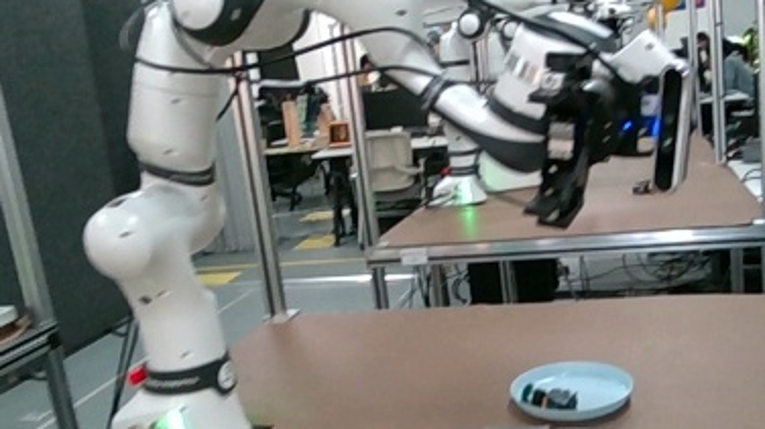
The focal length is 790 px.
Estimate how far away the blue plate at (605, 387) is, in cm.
117.8
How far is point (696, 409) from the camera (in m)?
1.121
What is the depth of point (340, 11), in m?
0.811
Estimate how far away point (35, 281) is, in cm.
199.1
